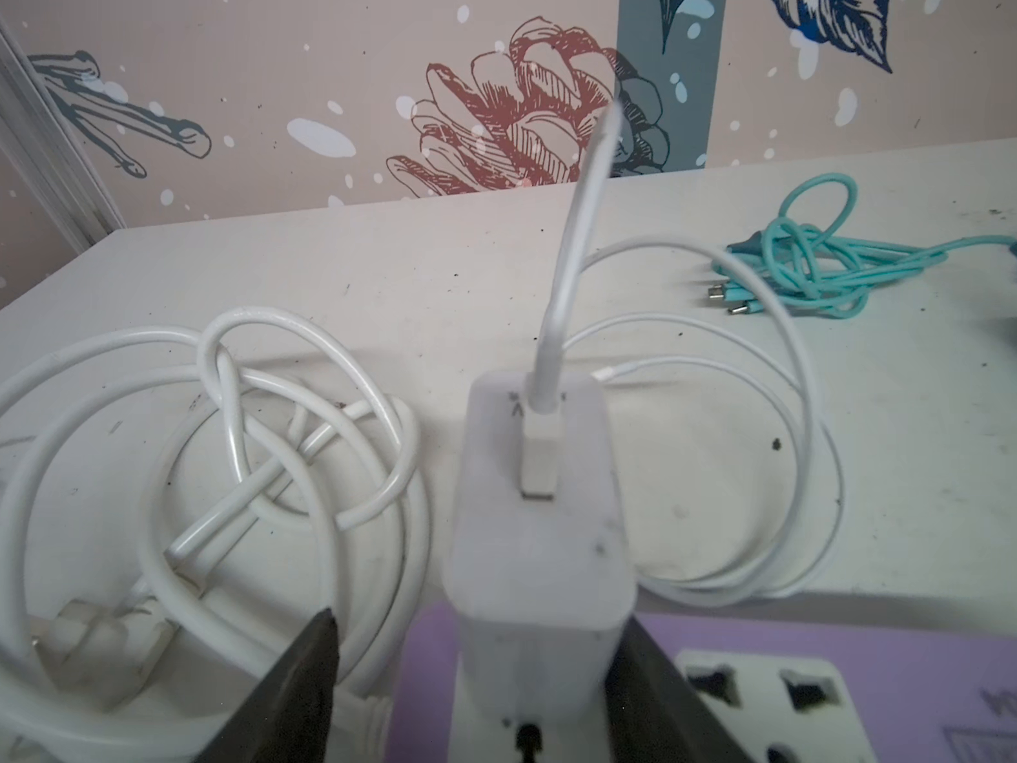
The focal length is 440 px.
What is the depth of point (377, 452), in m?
0.194
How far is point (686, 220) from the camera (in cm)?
31.2
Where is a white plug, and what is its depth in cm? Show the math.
Position in the image: (538, 537)
Endpoints: (444, 562), (626, 531)
Apparent size = sqrt((626 - 444)^2 + (562 - 531)^2) = 185 px
Physical size ≈ 2.8 cm
Depth = focal length * physical size / apparent size = 440 * 2.8 / 185 = 6.7 cm
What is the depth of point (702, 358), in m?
0.208
